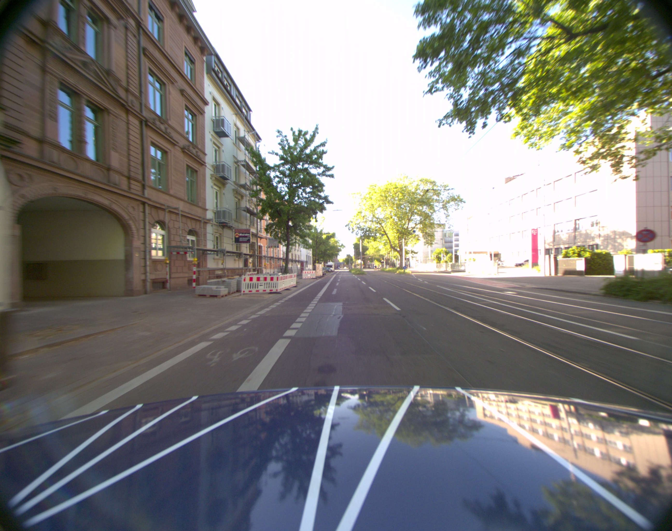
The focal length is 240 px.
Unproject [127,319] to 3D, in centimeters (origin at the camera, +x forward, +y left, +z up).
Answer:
(719, 640, -156)

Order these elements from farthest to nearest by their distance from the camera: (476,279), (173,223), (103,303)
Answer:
(476,279), (173,223), (103,303)

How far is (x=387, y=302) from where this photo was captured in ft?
31.4

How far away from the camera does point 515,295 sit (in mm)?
10474

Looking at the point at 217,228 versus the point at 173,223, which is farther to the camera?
the point at 217,228

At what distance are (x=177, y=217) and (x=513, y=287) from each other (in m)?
20.0

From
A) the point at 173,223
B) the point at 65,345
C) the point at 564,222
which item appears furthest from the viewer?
the point at 564,222

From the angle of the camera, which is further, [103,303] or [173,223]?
[173,223]

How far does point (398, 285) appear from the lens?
16468 millimetres

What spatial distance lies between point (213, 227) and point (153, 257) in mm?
5383

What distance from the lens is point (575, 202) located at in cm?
4675

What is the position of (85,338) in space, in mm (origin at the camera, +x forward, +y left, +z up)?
(5305, 5661, -1587)

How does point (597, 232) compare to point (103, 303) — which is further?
point (597, 232)

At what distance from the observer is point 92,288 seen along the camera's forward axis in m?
10.5

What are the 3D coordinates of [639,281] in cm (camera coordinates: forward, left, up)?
(991, -1268, -55)

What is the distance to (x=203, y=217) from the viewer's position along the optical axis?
15880 millimetres

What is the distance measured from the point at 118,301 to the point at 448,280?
819 inches

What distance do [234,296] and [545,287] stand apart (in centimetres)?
1788

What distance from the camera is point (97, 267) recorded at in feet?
34.9

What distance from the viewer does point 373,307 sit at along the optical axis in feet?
28.1

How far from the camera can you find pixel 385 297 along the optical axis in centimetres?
1111

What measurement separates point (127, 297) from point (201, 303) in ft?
11.3

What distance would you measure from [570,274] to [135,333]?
32.4 m
